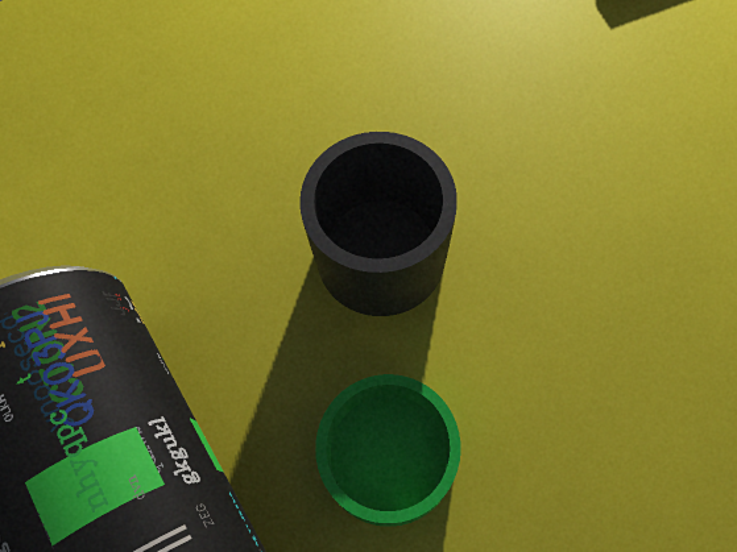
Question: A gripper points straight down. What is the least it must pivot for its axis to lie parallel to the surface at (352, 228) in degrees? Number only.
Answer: 90

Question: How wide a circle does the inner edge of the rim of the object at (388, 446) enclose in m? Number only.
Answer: 0.039

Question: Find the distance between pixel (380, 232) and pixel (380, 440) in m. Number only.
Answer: 0.075

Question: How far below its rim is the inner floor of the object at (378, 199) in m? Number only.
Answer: 0.041

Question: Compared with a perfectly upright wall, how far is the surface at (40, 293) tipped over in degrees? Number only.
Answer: 63

